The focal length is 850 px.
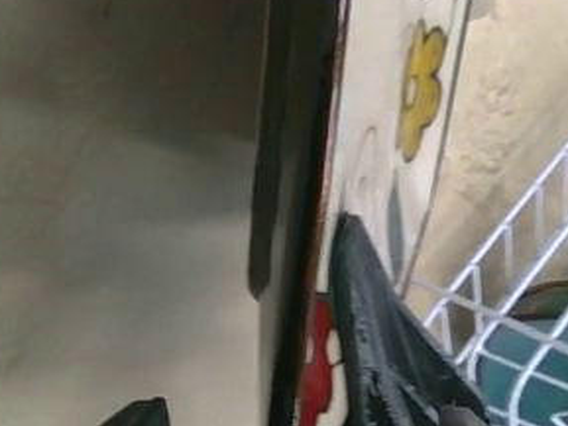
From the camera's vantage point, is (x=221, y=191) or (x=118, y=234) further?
(x=221, y=191)

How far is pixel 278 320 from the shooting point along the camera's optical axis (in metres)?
0.14

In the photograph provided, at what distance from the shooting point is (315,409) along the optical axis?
18.0 centimetres

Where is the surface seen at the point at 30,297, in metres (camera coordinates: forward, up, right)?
(0.237, -0.024, -0.069)

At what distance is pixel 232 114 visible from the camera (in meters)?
0.27

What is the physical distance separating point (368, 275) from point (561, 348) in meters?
0.23

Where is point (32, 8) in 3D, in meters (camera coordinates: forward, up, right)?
(0.202, 0.046, -0.057)

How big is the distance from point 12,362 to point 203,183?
0.08 meters

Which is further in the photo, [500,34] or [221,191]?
[500,34]

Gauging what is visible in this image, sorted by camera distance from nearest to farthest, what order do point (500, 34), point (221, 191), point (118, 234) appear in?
point (118, 234)
point (221, 191)
point (500, 34)

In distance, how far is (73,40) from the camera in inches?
8.43

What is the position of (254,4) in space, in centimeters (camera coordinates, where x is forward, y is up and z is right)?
(25.6, 6.1, -0.8)

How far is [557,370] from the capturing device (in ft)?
1.42

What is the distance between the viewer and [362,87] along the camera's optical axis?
18.6 cm

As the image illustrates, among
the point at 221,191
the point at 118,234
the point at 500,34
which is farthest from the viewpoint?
the point at 500,34

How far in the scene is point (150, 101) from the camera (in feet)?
0.79

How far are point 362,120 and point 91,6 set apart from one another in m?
0.07

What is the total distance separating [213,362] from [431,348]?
11.6cm

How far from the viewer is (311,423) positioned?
176 millimetres

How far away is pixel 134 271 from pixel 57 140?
2.23 inches

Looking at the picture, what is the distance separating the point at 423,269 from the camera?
423 millimetres

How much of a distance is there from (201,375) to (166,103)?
0.11m
